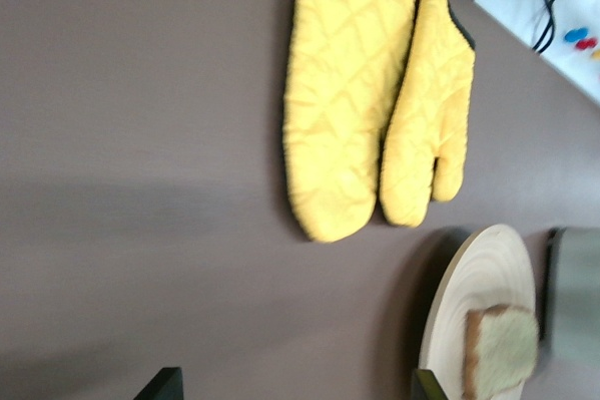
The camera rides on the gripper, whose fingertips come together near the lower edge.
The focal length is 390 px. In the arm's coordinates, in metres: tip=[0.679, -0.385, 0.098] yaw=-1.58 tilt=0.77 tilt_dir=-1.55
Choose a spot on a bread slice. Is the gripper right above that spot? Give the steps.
Bread slice: at (502, 333)
Going straight down, the gripper lands at: (192, 341)
Offset right in the image: about 0.394 m
Offset up in the image: about -0.075 m, ignoring height (the point only appears above the landing spot because of the viewpoint)
Image right, in the arm's axes = (cos(yaw), sin(yaw)) = (cos(-1.58), sin(-1.58)) = (-0.009, -1.000)
Image up, in the arm's axes = (-sin(yaw), cos(yaw)) = (1.000, -0.009)
Move = offset right * image right + offset up * image up = 0.394 * (-0.009, -1.000) + (-0.075) * (1.000, -0.009) = (-0.079, -0.393) m
Target = tip + move = (0.679, -0.385) + (-0.079, -0.393) = (0.600, -0.778) m
Distance to move = sqrt((-0.079)^2 + (-0.393)^2) = 0.401 m
Lined up (within 0.02 m)? 0.401 >= 0.02, so no
